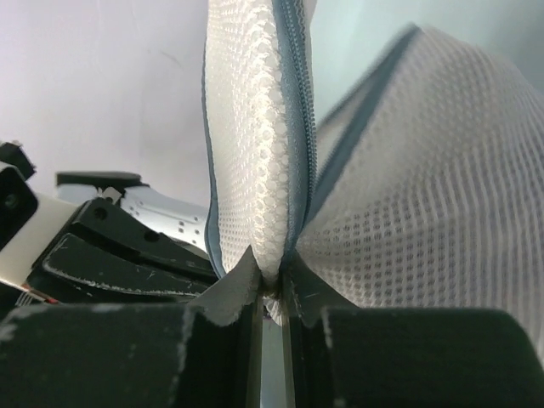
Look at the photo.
In camera coordinates, the surface at [200, 147] has a depth of 72 cm.
The camera is separated from the surface at [105, 31] by 54 cm.
The surface at [155, 262] lies at roughly 20 cm from the camera.
Seen from the camera, the surface at [167, 206] lies at a depth of 50 cm.
The camera sees the surface at [199, 96] at a depth of 65 cm.
The distance between the lens and the surface at [117, 34] is 55 cm.
The distance from the camera to the surface at [92, 233] is 20 cm.
